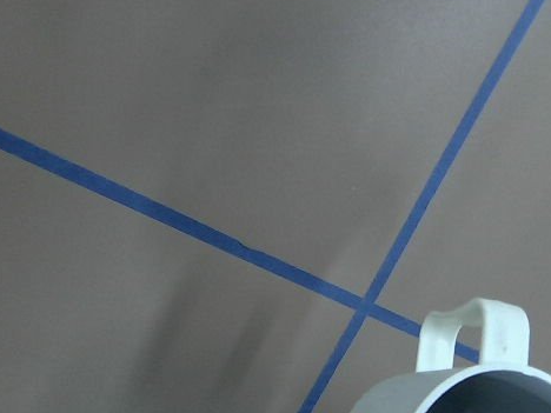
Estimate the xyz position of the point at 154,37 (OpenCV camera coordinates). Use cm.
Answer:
(-6.5, -9.2, 30.7)

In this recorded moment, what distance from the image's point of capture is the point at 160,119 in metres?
0.316

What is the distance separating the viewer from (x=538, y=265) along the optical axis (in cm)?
39.7

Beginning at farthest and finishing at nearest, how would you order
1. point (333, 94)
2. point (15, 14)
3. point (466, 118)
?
point (466, 118) > point (333, 94) > point (15, 14)

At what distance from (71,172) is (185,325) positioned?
0.114 m

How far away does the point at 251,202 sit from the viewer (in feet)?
1.111

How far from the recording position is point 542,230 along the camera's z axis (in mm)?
391

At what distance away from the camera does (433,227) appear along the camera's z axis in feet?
1.215

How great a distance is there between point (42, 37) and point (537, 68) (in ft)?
0.997

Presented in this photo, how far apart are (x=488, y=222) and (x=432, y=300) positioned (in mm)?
68

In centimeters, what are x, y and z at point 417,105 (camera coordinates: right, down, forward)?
(9.1, -6.5, 34.8)

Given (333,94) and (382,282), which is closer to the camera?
(333,94)

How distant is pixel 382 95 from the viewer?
342 millimetres

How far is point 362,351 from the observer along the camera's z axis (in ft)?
1.243

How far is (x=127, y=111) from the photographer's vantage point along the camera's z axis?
0.312 m

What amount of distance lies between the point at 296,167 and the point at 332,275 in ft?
0.255

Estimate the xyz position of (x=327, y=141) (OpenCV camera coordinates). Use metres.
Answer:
(0.033, -0.040, 0.340)

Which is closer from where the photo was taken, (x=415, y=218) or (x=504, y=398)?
(x=504, y=398)

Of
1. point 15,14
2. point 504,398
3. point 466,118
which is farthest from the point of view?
point 466,118

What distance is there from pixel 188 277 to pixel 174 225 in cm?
3.4

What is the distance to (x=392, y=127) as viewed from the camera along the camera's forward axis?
34.8 cm

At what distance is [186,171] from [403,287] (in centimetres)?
16.8

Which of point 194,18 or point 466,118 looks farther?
point 466,118
